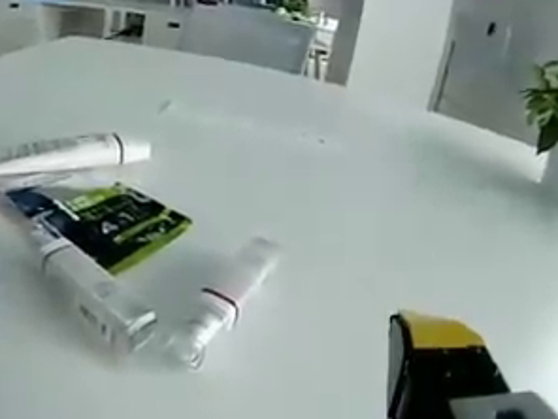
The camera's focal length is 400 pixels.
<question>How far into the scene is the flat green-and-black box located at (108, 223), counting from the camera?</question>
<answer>About 31.0 cm.</answer>
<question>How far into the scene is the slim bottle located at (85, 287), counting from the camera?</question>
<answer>About 21.2 cm.</answer>
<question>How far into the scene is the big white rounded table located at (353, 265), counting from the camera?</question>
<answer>About 36.5 cm.</answer>
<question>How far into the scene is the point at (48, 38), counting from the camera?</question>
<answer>About 223.9 cm.</answer>
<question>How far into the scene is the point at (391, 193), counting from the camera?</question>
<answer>About 53.3 cm.</answer>
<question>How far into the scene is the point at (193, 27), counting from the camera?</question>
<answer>About 122.2 cm.</answer>
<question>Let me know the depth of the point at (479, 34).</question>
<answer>About 258.8 cm.</answer>
